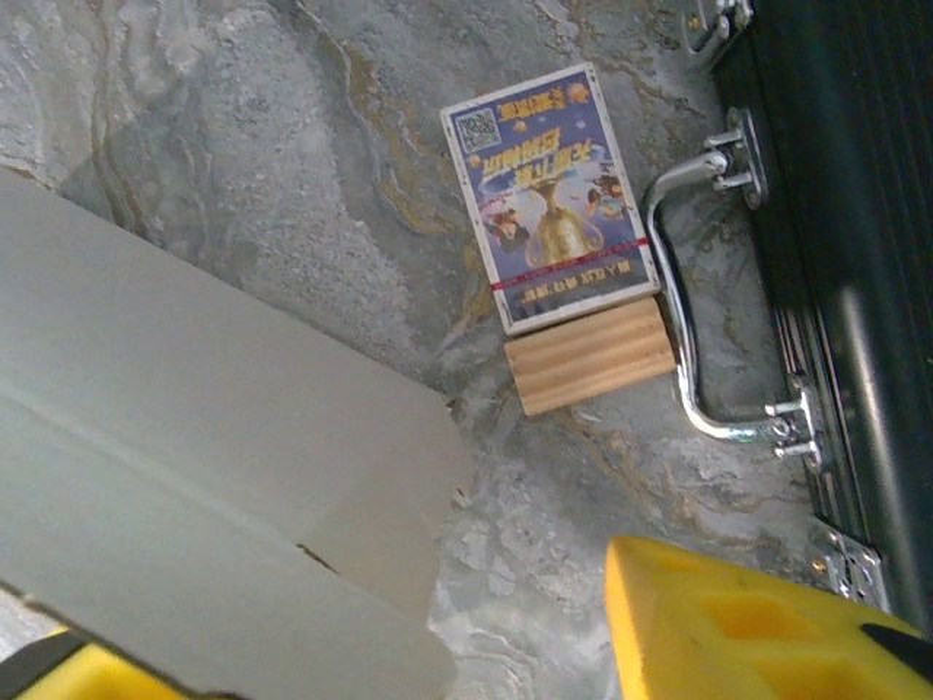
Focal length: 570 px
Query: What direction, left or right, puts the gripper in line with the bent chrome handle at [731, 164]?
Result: Right, as far as I can tell.
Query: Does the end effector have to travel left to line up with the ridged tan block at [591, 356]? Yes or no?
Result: no
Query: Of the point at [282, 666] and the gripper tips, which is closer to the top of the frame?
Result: The gripper tips are nearer the top of the frame than the point at [282, 666].
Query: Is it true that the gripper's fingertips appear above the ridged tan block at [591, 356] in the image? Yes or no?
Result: No.
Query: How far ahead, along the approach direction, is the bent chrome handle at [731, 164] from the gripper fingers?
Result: Something like 13.3 centimetres.
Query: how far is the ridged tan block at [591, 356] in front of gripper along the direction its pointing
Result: Around 12.4 centimetres forward.
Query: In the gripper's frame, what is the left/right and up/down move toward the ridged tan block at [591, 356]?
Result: Move the gripper 4.6 centimetres right and 2.2 centimetres down.
